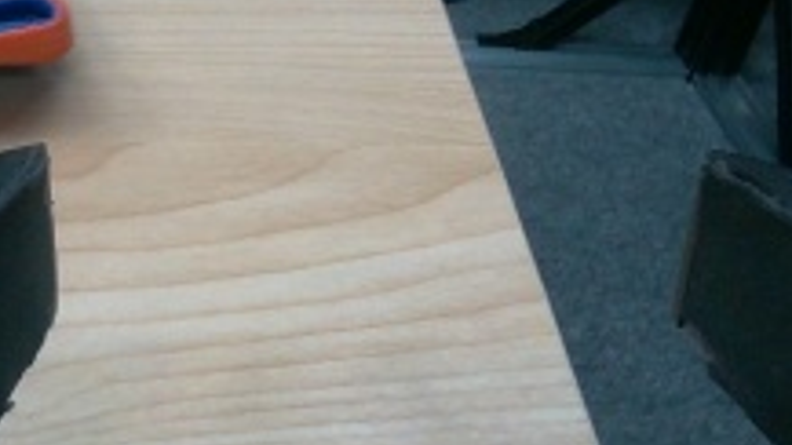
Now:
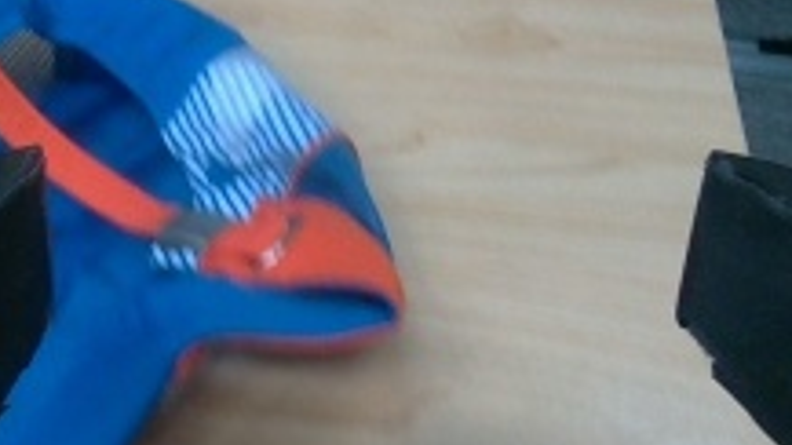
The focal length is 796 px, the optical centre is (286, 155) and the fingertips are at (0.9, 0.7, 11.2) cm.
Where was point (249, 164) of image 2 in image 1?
out of view
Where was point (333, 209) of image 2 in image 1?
out of view
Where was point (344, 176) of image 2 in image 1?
out of view
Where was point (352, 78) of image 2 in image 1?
out of view
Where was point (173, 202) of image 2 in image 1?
out of view
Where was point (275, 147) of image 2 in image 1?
out of view
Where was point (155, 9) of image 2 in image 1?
out of view
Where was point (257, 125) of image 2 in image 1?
out of view
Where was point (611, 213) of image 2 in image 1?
[305, 1]
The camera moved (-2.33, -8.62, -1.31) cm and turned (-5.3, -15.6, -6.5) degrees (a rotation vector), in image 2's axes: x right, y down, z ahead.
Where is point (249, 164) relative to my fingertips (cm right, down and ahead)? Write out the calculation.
Match in image 1: out of view, so can't triangulate
Depth ~ 24.2 cm
Right of the camera = (x - centre x) * depth / focal length = (249 - 286) * 24.2 / 796 = -1.1 cm
Down from the camera = (y - centre y) * depth / focal length = (164 - 155) * 24.2 / 796 = 0.3 cm
From the fingertips = (right, down, depth) - fingertips = (-1.1, 0.3, 24.2) - (0.9, 0.7, 11.2) = (-2.0, -0.4, 13.0) cm
Would closing now pinch that exact spot? no
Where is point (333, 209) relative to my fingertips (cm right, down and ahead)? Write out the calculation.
Match in image 1: out of view, so can't triangulate
Depth ~ 22.0 cm
Right of the camera = (x - centre x) * depth / focal length = (333 - 286) * 22.0 / 796 = 1.3 cm
Down from the camera = (y - centre y) * depth / focal length = (209 - 155) * 22.0 / 796 = 1.5 cm
From the fingertips = (right, down, depth) - fingertips = (1.3, 1.5, 22.0) - (0.9, 0.7, 11.2) = (0.4, 0.8, 10.8) cm
Would closing now pinch that exact spot? no
